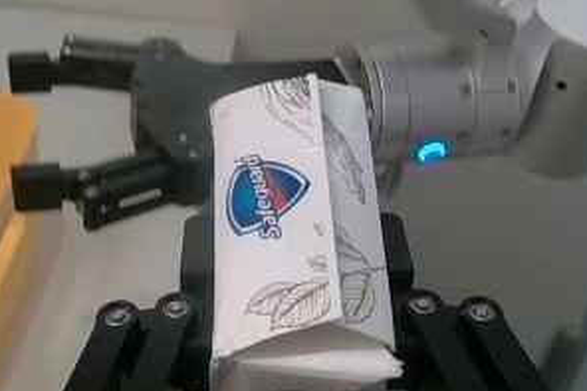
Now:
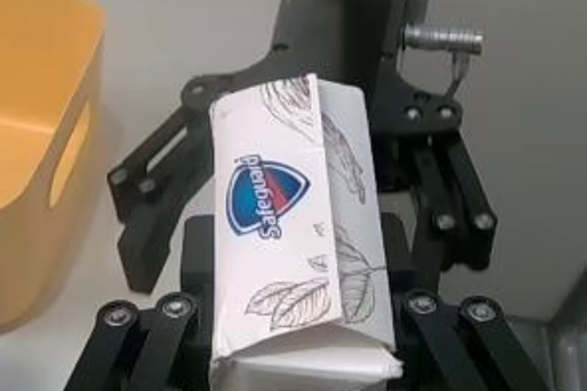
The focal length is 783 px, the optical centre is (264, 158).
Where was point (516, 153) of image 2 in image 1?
[472, 226]
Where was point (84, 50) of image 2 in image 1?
[19, 148]
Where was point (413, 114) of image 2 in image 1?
moved
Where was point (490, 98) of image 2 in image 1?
[441, 173]
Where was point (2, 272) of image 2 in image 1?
out of view
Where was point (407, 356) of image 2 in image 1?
on the gripper
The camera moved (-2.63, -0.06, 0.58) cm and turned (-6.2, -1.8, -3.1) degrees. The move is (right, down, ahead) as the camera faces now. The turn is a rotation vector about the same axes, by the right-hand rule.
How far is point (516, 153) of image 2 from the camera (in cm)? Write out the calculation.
Same point in image 1: (472, 226)
Lens distortion: small
With the camera's turn undone = (472, 226) rotated by (6.2, 1.8, 3.1) degrees = (496, 153)
Disparity in x = 496 - 516 = -20 px
Pixels from centre = 496 - 264 = 232 px
Depth = (focal length × move right - pixels from centre × move ahead) / disparity = (783 × (-2.63) - 232 × 0.58) / (-20) = (-2059.29 - 134.56) / (-20) = -2193.85 / (-20) = 109.7 cm
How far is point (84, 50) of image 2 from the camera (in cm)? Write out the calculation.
Same point in image 1: (19, 148)
Lens distortion: small
With the camera's turn undone = (19, 148) rotated by (6.2, 1.8, 3.1) degrees = (47, 51)
Disparity in x = 47 - 84 = -37 px
Pixels from centre = 47 - 264 = -217 px
Depth = (focal length × move right - pixels from centre × move ahead) / disparity = (783 × (-2.63) - (-217) × 0.58) / (-37) = (-2059.29 - (-125.86)) / (-37) = -1933.43 / (-37) = 52.3 cm
